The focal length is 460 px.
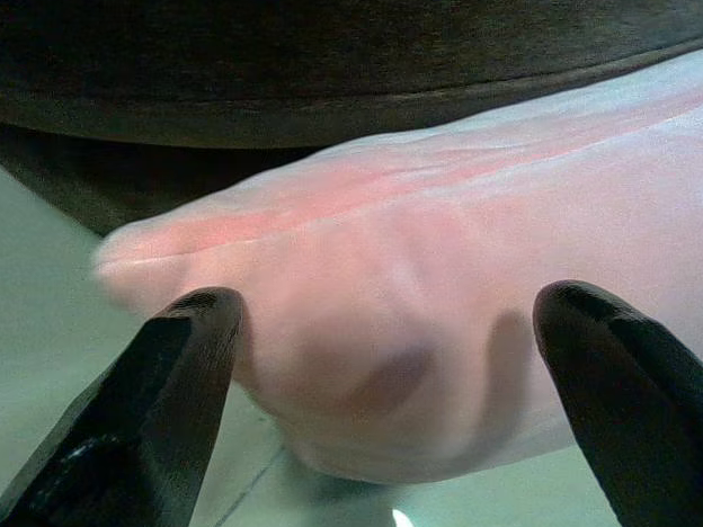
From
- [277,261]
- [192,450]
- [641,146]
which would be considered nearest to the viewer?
[192,450]

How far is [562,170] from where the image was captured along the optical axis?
13.6cm

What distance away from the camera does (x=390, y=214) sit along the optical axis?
12.4 centimetres

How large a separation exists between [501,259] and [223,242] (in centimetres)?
7.4

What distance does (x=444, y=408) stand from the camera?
0.128m

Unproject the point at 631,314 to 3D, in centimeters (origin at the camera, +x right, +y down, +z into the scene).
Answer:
(4.9, 0.9, 7.9)

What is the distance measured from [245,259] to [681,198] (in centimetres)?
12.8

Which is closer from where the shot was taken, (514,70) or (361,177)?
(361,177)

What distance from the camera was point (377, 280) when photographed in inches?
4.67

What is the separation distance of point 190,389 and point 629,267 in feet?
0.399

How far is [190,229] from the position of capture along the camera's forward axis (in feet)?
0.401

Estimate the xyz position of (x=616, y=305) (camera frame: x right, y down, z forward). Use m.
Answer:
(0.048, 0.008, 0.083)

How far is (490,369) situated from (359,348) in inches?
1.48

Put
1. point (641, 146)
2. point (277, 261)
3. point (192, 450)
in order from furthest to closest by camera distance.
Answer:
1. point (641, 146)
2. point (277, 261)
3. point (192, 450)

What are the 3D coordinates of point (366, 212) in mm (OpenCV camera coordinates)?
(4, -14, 123)

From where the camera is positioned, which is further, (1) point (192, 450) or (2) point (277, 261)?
(2) point (277, 261)

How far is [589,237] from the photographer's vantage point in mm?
130

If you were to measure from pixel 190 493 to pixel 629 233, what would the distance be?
5.10 inches

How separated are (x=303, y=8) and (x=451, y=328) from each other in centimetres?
10.3

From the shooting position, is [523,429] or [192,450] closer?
[192,450]

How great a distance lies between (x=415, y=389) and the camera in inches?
4.92

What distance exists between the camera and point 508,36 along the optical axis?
15.1 cm

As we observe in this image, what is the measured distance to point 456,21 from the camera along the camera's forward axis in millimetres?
144
